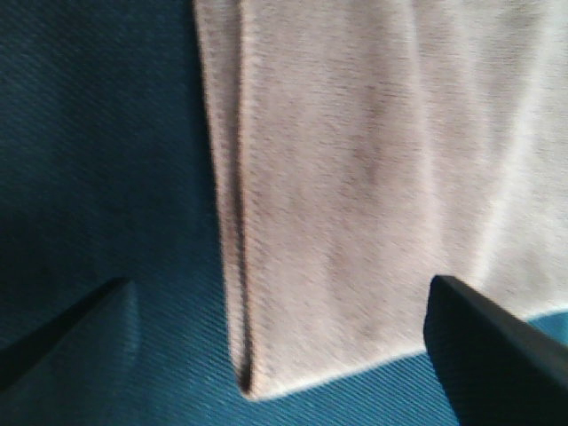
**In the approach direction, what's the distance between the fingertips and the towel at (355, 177)? A rough figure will do.**
46 mm more.

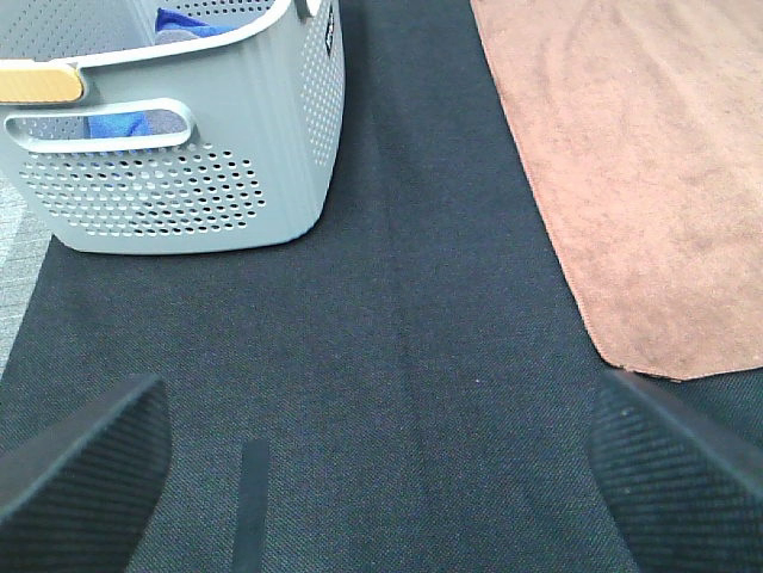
**In the approach direction, what's the distance between the fingertips and the basket at (213, 179)? A rough figure will do.**
307 mm more.

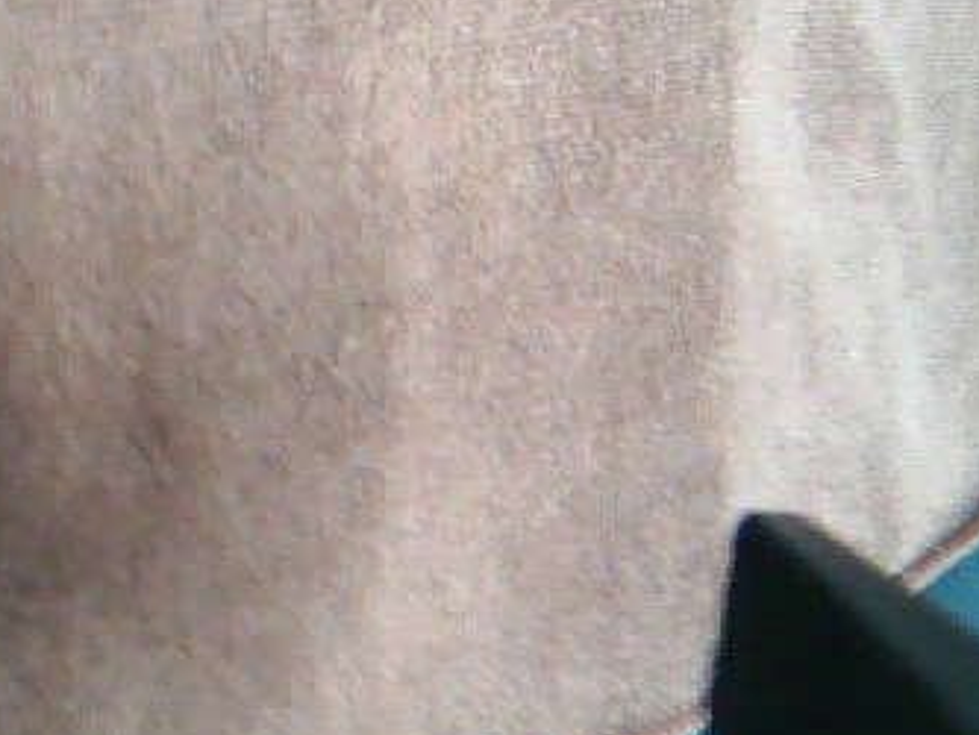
**In the approach direction, what's the distance between the fingertips and the towel at (236, 189)? A rough figure will do.**
23 mm more.

